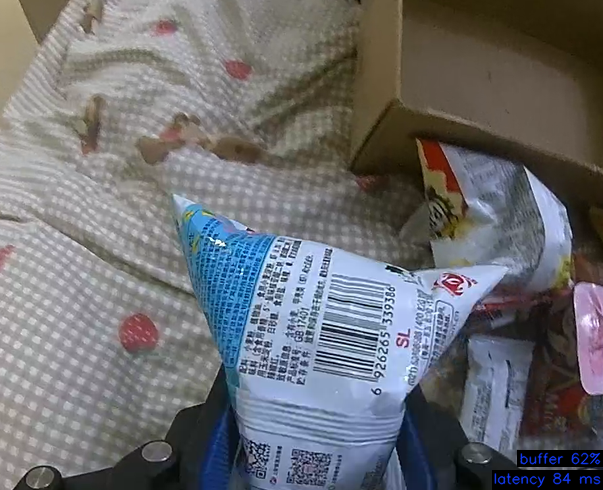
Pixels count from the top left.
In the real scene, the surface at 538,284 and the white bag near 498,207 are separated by 41mm, point to point.
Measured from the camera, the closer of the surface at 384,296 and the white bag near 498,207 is the surface at 384,296.
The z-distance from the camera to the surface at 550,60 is 295mm.
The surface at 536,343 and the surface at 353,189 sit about 138mm from each other.
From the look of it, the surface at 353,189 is 223mm from the camera.
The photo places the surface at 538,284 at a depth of 161mm.
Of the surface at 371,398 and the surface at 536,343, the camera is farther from the surface at 536,343.
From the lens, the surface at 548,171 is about 188mm away.
